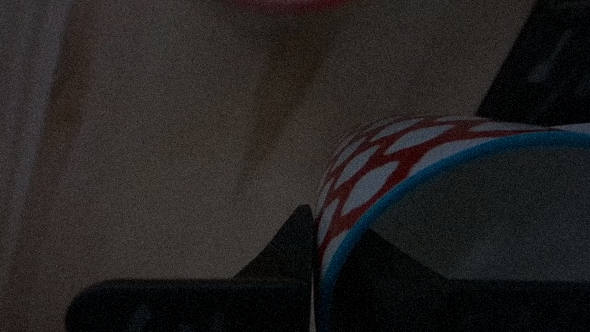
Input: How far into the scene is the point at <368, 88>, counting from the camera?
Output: 17.2 centimetres
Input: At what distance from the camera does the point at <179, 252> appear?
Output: 18.5 centimetres
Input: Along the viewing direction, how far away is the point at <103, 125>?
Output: 15.5 centimetres
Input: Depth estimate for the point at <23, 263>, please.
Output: 17.1 centimetres
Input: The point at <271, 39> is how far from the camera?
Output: 15.5 centimetres
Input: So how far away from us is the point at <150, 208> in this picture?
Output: 17.3 centimetres
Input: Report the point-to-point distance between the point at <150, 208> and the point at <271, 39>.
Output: 11.7 centimetres
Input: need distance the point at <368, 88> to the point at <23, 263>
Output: 22.3 centimetres
